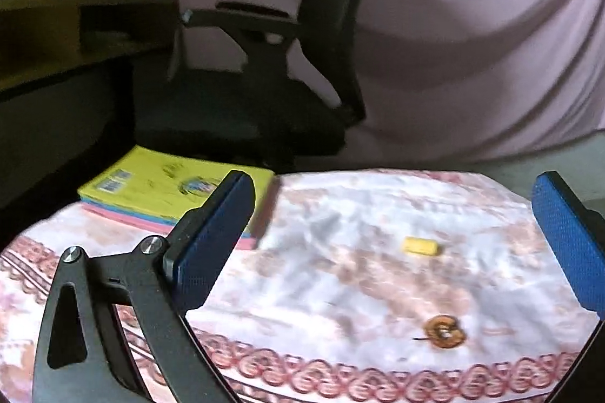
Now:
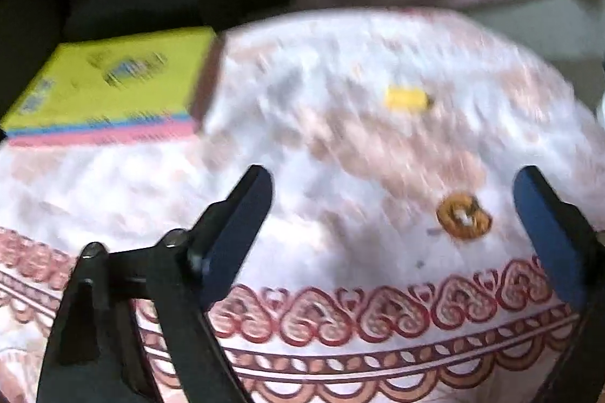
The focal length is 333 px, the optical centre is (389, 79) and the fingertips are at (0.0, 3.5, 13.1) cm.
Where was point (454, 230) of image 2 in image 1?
[435, 340]
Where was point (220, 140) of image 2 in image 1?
[270, 256]
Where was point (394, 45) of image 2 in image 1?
[417, 202]
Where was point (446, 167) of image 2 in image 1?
[440, 298]
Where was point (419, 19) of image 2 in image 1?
[443, 181]
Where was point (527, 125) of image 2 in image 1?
[520, 270]
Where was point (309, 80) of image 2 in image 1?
[345, 225]
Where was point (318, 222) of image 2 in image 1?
[334, 322]
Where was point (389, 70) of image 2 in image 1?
[410, 222]
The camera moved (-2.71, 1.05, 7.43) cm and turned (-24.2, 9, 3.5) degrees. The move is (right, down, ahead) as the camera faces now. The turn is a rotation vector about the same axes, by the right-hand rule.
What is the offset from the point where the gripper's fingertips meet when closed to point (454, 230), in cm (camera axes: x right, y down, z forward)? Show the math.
Same point in image 1: (435, 340)
Lens distortion: too large to triangulate
Depth ≈ 15.8 cm
Right of the camera ≈ 3.3 cm
Down from the camera ≈ 7.8 cm
From the fingertips = (right, down, depth) - fingertips = (3.3, 7.8, 15.8) - (0.0, 3.5, 13.1) = (3.3, 4.3, 2.7) cm
Between the fingers? no
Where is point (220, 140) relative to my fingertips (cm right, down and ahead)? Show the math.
Same point in image 1: (270, 256)
Lens distortion: too large to triangulate
Depth ≈ 18.6 cm
Right of the camera ≈ -10.5 cm
Down from the camera ≈ 3.8 cm
From the fingertips = (right, down, depth) - fingertips = (-10.5, 3.8, 18.6) - (0.0, 3.5, 13.1) = (-10.5, 0.3, 5.5) cm
Between the fingers? no
